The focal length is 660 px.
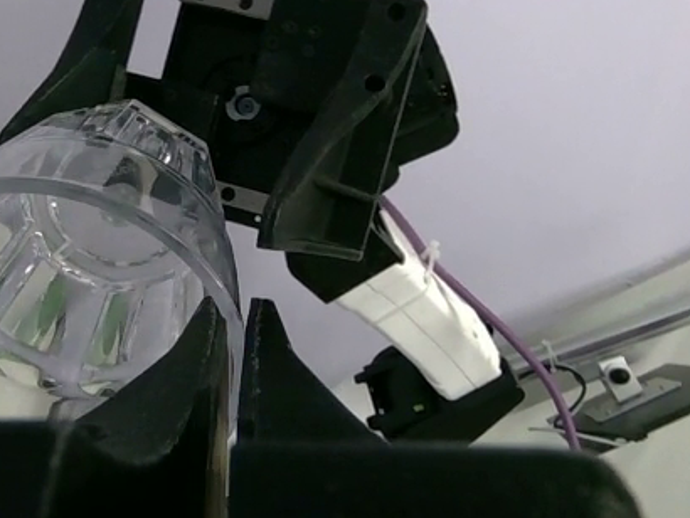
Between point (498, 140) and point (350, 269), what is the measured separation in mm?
485

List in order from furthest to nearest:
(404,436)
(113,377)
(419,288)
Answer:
(404,436) > (419,288) > (113,377)

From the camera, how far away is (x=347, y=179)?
240 mm

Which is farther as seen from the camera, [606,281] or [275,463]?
[606,281]

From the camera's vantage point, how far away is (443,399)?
21.73 inches

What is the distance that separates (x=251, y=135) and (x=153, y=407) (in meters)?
0.205

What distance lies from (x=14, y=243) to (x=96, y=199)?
0.066 metres

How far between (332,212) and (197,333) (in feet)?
0.408

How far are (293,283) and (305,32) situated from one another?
61.8 cm

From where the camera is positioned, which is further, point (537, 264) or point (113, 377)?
point (537, 264)

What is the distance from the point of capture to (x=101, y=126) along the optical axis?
7.47 inches

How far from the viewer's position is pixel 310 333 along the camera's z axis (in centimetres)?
90.2

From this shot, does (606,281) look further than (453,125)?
Yes

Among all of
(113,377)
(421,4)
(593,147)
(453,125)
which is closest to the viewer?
(113,377)

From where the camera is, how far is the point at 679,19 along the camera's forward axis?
777 mm

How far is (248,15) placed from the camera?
0.267m

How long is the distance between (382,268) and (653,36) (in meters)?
0.561

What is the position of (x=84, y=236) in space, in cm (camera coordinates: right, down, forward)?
(-8.4, -0.7, 20.4)

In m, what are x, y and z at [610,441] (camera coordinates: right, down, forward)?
(0.329, 0.228, 0.872)

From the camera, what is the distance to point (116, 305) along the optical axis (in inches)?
8.31

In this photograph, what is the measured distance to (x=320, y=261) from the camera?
1.249 ft

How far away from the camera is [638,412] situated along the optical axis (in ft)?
2.948

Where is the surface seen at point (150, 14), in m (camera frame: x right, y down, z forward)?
(-0.208, -0.263, 0.678)
